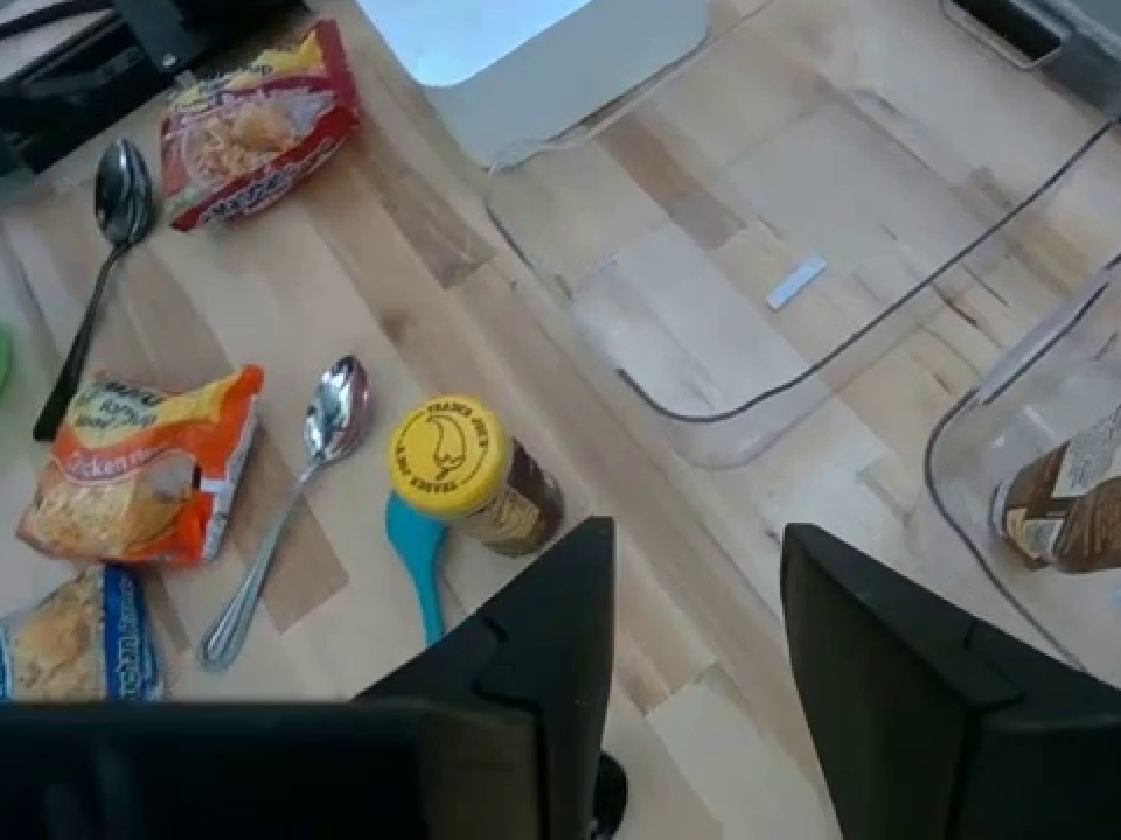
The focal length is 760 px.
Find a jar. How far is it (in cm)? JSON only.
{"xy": [472, 481], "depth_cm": 29.5}
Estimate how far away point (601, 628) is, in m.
0.09
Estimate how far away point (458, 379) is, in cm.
43.4
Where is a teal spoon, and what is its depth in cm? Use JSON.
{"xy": [414, 535], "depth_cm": 39.2}
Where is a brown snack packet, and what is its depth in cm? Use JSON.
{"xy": [1075, 514], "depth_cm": 29.0}
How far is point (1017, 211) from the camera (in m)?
0.41
